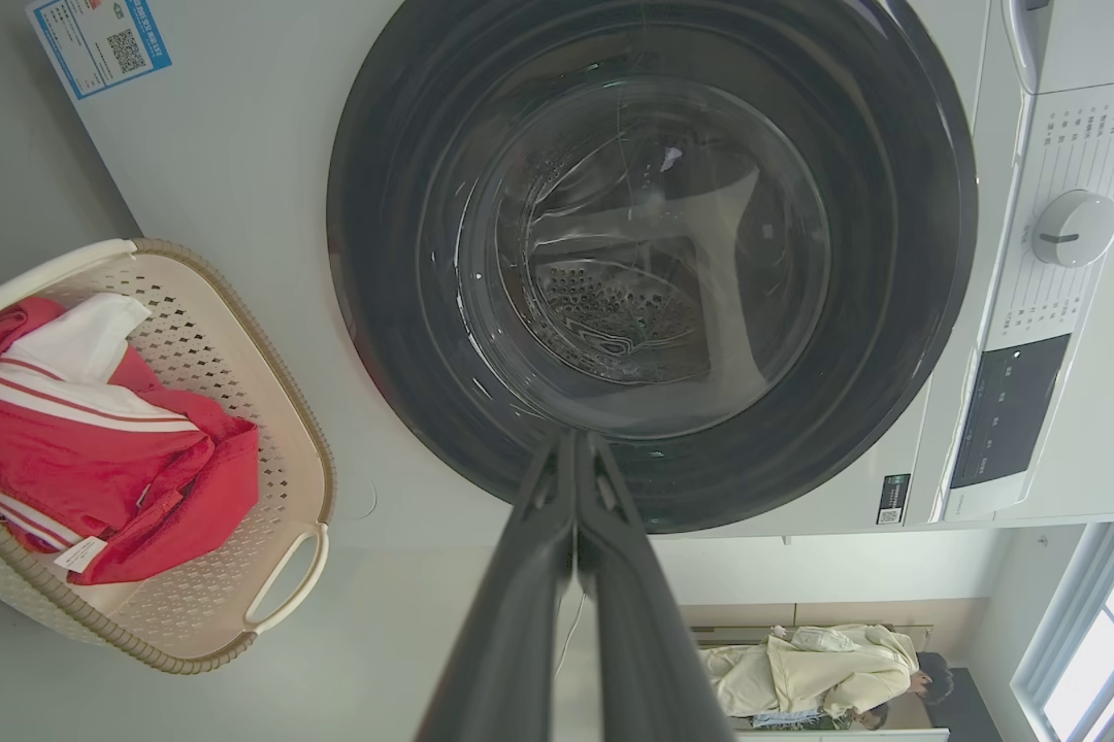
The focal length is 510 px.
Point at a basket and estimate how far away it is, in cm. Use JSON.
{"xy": [198, 601], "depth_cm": 36.0}
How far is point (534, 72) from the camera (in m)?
0.32
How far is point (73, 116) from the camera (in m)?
0.36
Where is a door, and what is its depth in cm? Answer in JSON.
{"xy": [387, 310], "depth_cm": 37.2}
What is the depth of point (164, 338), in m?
0.38
